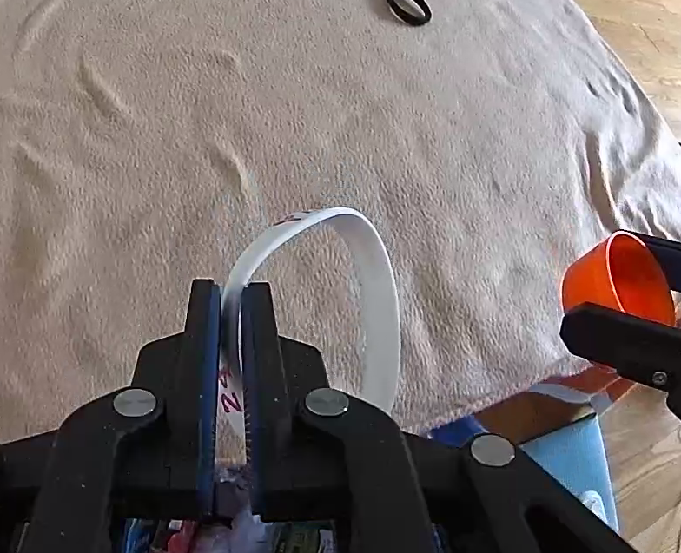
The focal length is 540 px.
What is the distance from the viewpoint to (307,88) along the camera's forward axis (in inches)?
11.96

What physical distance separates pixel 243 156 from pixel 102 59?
0.106 m

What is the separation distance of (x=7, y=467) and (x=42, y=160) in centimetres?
21.1

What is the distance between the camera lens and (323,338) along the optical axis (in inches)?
9.68

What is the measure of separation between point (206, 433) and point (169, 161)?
0.206 meters

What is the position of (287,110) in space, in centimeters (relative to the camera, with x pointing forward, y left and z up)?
(29.1, 2.9, 9.3)

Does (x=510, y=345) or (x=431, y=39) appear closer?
(x=510, y=345)

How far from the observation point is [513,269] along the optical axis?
0.298 metres

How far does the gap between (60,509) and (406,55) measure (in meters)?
0.349

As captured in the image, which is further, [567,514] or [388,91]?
[388,91]

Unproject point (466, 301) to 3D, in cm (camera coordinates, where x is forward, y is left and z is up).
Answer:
(27.5, -6.6, -1.5)

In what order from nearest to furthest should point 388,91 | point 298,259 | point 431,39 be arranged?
point 298,259
point 388,91
point 431,39

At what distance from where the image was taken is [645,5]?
127.4 cm

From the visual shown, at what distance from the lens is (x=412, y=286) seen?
0.895 ft

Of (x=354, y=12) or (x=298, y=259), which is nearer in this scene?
(x=298, y=259)

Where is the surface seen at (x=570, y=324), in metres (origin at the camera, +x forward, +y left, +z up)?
(0.152, -0.070, -0.017)

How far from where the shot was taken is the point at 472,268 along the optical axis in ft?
0.940

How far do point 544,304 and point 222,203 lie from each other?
0.616ft

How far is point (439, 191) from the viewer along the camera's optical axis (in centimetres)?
30.0

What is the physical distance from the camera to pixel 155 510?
0.232 feet

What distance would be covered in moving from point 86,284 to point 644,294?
0.225 meters

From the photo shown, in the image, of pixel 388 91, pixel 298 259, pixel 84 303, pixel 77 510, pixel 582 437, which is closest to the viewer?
pixel 77 510

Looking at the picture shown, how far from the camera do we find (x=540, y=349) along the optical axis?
281 millimetres
